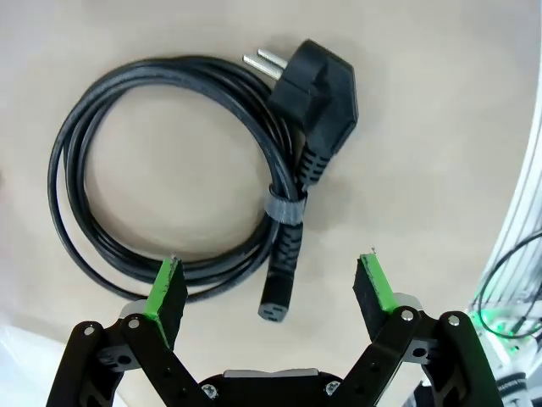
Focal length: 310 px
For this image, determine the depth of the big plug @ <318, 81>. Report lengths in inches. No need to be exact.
5 in

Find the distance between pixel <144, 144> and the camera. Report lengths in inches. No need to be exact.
6 in

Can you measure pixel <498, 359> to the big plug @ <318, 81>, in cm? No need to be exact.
54 cm

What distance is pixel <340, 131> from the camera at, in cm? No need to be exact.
13 cm

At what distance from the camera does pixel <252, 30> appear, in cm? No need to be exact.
13 cm

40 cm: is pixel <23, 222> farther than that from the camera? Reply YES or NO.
NO

